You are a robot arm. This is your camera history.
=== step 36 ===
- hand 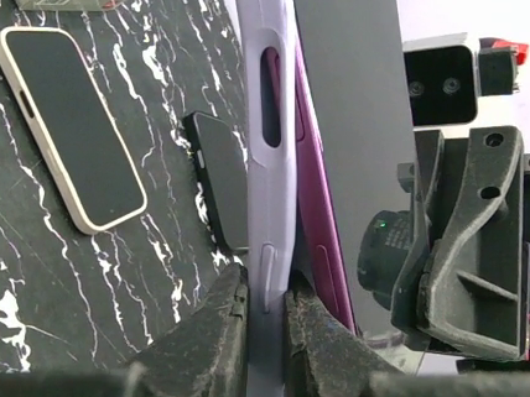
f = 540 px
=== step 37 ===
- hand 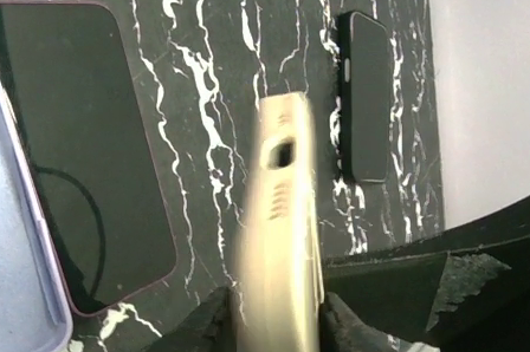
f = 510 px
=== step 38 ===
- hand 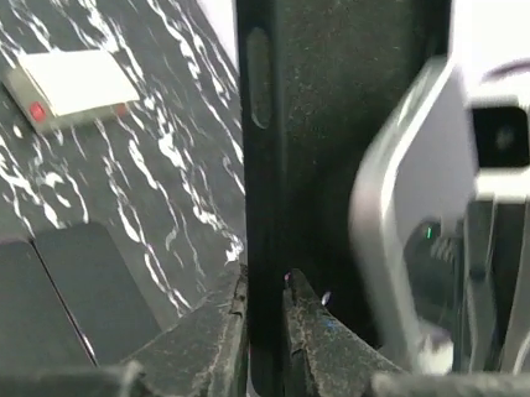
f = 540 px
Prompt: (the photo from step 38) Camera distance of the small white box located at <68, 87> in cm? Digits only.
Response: 45.6

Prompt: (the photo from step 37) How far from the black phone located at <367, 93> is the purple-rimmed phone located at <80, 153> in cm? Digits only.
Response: 28.9

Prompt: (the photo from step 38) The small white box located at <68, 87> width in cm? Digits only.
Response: 6.6

